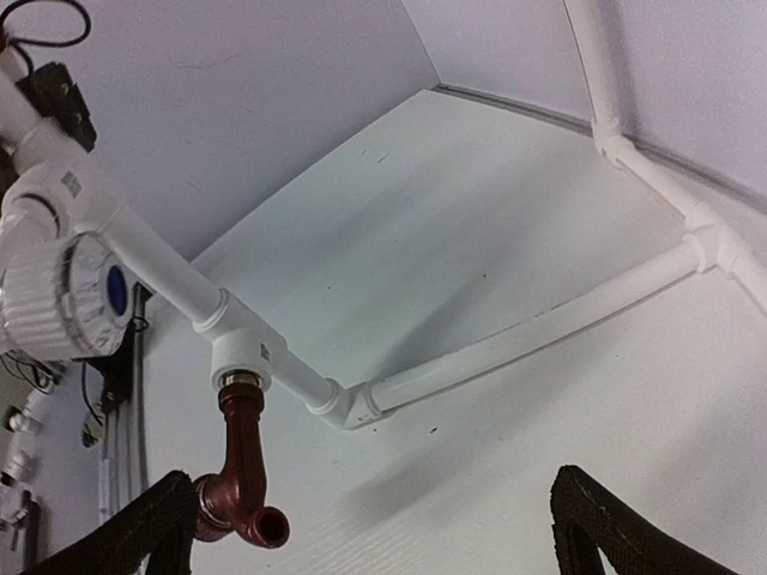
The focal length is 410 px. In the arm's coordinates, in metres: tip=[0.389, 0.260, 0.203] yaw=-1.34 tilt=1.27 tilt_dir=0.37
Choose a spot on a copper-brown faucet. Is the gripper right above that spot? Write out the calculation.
Copper-brown faucet: pixel (233, 496)
Spot straight below the gripper: (503, 559)
Gap right in the image ~ -0.107 m
Gap up in the image ~ 0.024 m
Image right, in the arm's axes = (cos(yaw), sin(yaw)) = (cos(-1.34), sin(-1.34)) = (0.229, -0.973)
Image up, in the arm's axes = (-sin(yaw), cos(yaw)) = (0.973, 0.229)
Move = gap right * image right + gap up * image up = -0.107 * (0.229, -0.973) + 0.024 * (0.973, 0.229) = (-0.001, 0.110) m
Goal = tip + move = (0.389, 0.260) + (-0.001, 0.110) = (0.388, 0.370) m
Distance to move = sqrt((-0.001)**2 + 0.110**2) = 0.110 m
Lined up (within 0.02 m)? 0.110 >= 0.02, so no
